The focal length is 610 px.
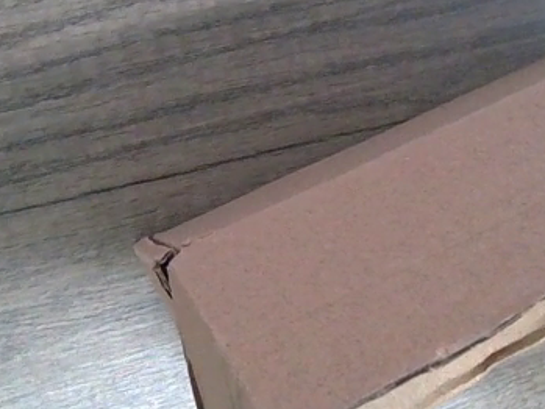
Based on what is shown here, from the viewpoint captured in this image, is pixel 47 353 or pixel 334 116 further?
pixel 334 116

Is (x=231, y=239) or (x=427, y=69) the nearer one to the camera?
(x=231, y=239)

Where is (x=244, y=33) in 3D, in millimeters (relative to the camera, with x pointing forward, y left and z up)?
(211, 10, 58)

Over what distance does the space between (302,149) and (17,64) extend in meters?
0.10

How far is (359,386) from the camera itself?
0.265ft

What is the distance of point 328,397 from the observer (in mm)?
80

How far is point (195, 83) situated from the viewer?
0.678 feet

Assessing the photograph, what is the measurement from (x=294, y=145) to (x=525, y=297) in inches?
5.25

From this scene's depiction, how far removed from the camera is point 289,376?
8.4 cm

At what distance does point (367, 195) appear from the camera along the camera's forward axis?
0.11 meters

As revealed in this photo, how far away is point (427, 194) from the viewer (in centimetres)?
10.7

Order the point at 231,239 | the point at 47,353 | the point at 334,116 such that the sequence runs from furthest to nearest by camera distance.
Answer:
the point at 334,116 > the point at 47,353 > the point at 231,239

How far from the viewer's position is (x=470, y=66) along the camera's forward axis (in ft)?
0.76

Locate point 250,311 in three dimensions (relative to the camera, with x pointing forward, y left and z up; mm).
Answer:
(95, 3, -17)

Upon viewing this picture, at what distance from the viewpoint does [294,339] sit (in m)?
0.09

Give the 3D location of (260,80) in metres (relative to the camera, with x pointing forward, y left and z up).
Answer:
(0.212, 0.004, 0.042)

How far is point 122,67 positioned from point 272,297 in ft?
0.43

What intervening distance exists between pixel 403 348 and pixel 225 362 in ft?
0.09

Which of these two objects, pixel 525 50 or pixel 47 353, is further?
pixel 525 50

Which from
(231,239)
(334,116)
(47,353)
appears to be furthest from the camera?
(334,116)

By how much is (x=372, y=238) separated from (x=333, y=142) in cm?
11.8

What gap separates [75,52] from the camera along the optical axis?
0.20m

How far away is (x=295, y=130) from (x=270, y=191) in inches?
0.95
